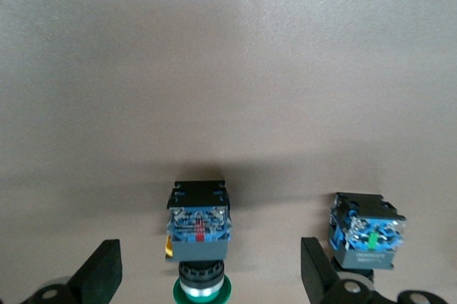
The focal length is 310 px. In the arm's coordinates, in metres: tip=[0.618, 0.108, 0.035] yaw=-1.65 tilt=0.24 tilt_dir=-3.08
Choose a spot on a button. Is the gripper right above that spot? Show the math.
Button: pixel (202, 245)
Spot straight below the gripper: (211, 232)
Error right in the image ≈ -0.005 m
Error up in the image ≈ -0.010 m
Image right, in the arm's axes = (cos(yaw), sin(yaw)) = (cos(-1.65), sin(-1.65)) = (-0.079, -0.997)
Image up, in the arm's axes = (-sin(yaw), cos(yaw)) = (0.997, -0.079)
Move = error right × image right + error up × image up = -0.005 × (-0.079, -0.997) + (-0.010) × (0.997, -0.079) = (-0.010, 0.006) m
Target = tip + move = (0.618, 0.108) + (-0.010, 0.006) = (0.608, 0.114) m
Length of the move = √((-0.010)² + 0.006²) = 0.012 m
Lined up (within 0.02 m)? 0.012 < 0.02, so yes
